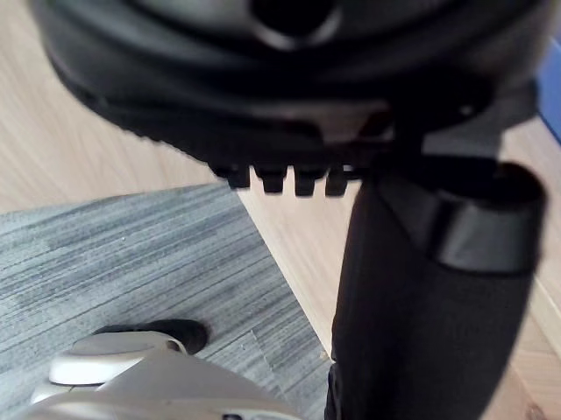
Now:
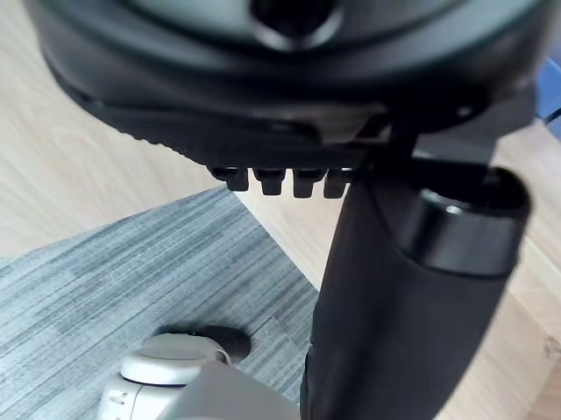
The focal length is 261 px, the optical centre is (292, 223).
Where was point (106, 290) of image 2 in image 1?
[79, 270]
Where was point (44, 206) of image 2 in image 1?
[27, 168]
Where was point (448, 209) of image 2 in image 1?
moved
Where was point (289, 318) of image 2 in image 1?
[268, 336]
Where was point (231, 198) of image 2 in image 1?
[232, 196]
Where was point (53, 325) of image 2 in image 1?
[13, 296]
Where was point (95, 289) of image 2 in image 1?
[68, 266]
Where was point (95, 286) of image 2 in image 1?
[68, 263]
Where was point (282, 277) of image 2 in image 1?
[269, 290]
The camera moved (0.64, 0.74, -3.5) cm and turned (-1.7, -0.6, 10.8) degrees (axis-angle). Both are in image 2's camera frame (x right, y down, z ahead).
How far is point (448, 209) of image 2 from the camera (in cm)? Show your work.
Match in image 1: it moved, so can't triangulate
Depth: about 3.8 cm
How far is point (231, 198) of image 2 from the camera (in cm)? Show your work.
Match in image 1: (232, 196)
Lens distortion: small
Without the rotation = (232, 196) rotated by (1.7, 0.6, -10.8) degrees = (230, 200)
Disparity in y = 200 - 198 = 2 px, too small to triangulate
Depth: about 62.8 cm
